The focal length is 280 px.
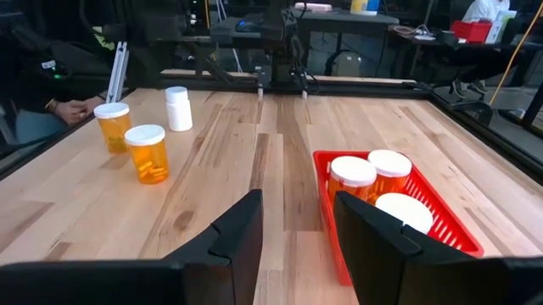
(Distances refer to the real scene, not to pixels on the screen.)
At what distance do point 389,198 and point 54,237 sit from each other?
1.070 ft

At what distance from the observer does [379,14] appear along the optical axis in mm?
1142

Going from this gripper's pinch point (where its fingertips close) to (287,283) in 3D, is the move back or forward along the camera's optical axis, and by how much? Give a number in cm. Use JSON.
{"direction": "forward", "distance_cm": 13.3}

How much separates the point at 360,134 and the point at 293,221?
26.2cm

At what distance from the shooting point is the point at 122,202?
322mm

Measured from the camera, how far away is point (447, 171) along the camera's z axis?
15.99 inches

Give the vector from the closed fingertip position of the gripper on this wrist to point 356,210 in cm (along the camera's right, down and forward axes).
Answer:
(1.4, -0.1, -2.4)

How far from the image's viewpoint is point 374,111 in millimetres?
607

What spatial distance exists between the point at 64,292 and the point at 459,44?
8.408 ft

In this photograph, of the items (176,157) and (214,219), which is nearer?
(214,219)

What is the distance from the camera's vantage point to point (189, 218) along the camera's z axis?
0.306 m

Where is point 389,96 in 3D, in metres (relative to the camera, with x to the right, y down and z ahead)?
(0.283, -0.144, 0.686)

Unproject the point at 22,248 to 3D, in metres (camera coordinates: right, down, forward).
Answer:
(-0.243, 0.091, 0.261)

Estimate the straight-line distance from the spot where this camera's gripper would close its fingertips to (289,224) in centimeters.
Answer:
20.3

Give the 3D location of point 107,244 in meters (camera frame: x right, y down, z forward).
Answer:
(-0.167, 0.089, 0.269)

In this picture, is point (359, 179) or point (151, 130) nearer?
point (359, 179)

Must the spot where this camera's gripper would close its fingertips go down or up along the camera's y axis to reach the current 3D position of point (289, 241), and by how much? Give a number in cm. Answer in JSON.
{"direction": "down", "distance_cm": 7.2}

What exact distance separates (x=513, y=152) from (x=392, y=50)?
8.539 feet

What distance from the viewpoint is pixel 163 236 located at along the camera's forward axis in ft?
0.921

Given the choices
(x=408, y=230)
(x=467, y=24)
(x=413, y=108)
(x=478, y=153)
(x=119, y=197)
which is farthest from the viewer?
(x=467, y=24)

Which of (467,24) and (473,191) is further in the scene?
(467,24)

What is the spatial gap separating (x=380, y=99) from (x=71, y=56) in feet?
2.554

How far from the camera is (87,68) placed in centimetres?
69.7

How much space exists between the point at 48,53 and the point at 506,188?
964 millimetres

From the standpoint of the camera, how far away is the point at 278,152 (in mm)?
435

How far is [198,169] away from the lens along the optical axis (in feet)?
1.278

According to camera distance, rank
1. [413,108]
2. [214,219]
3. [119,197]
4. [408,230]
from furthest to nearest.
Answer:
[413,108], [119,197], [214,219], [408,230]
